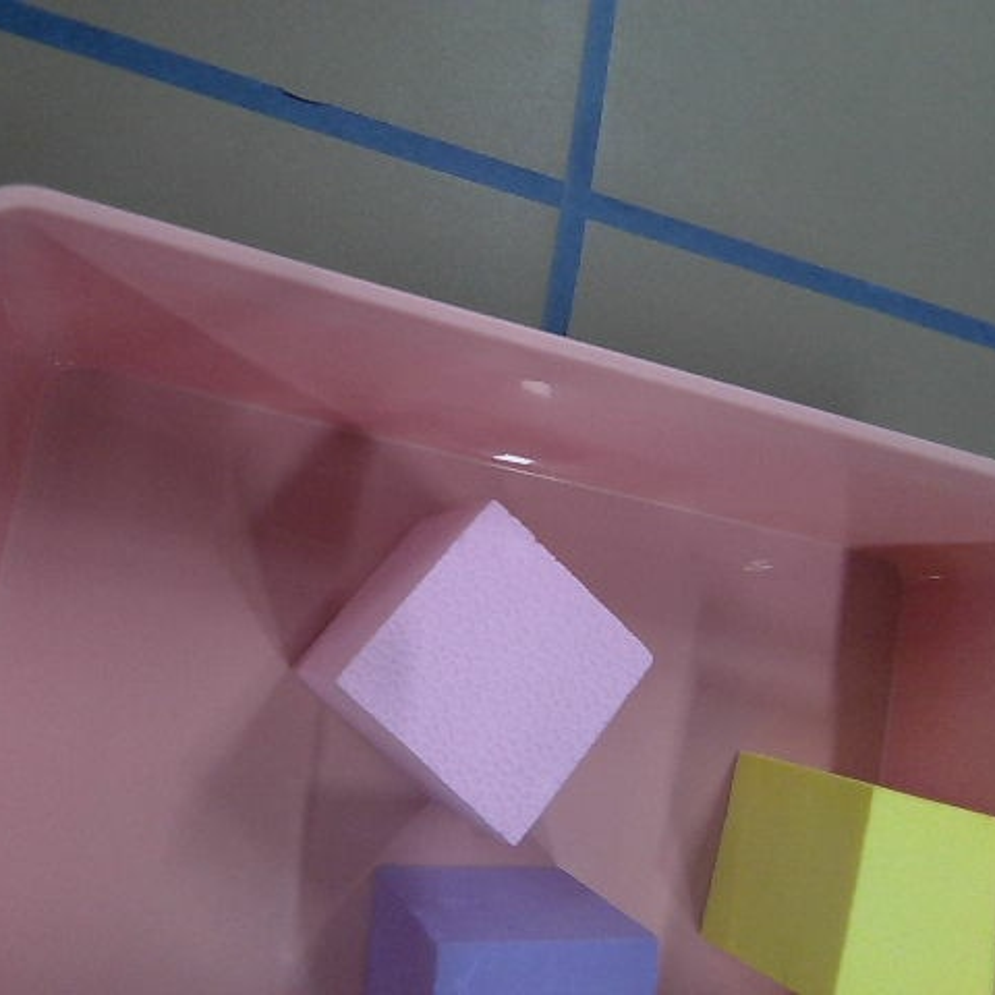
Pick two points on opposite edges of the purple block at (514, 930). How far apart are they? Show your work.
Real size ≈ 7.5 cm
Opposite edges: (374, 930), (645, 930)
Apparent size = 645 − 374 = 271 px
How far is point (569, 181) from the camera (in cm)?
32.9
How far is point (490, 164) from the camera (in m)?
0.320
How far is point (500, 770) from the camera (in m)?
0.236
